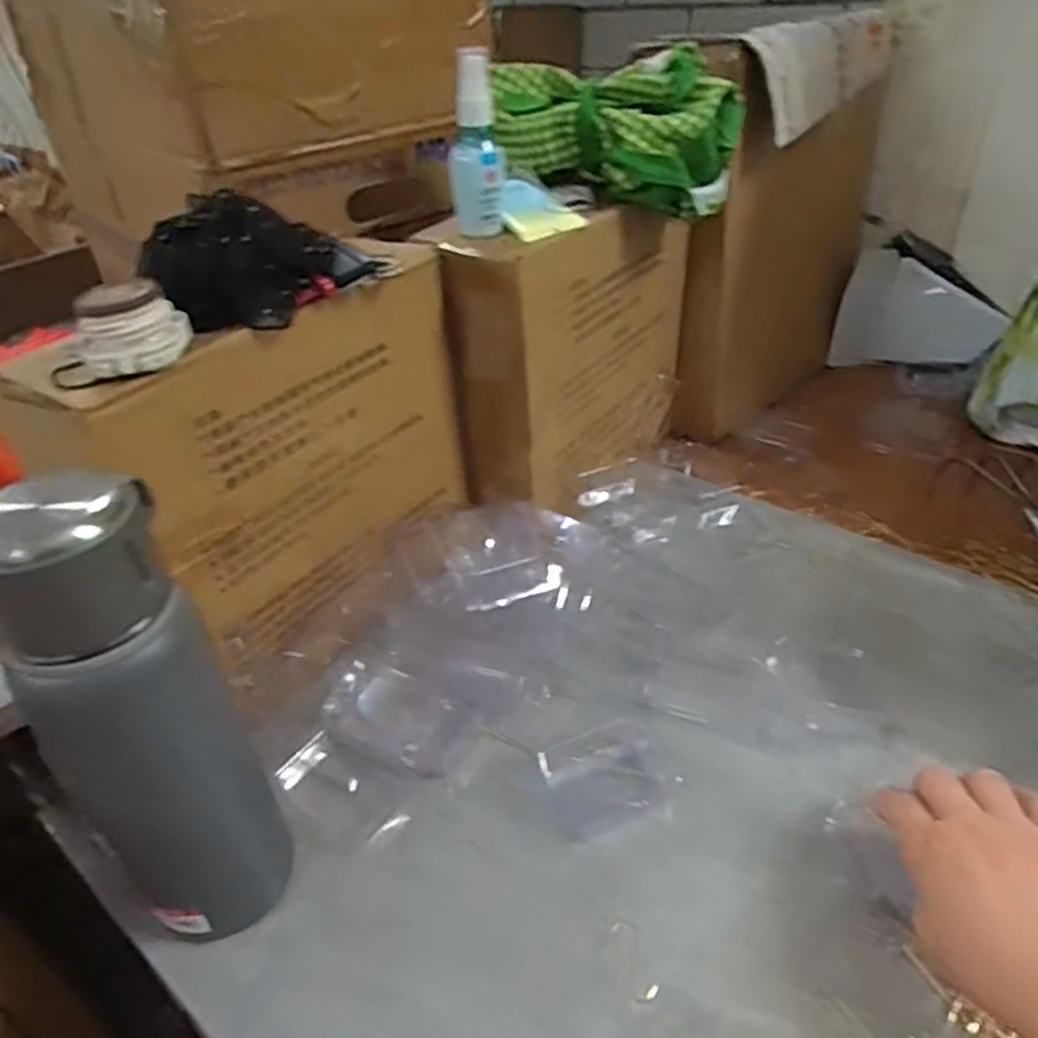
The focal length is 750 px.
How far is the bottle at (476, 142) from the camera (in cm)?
53.5
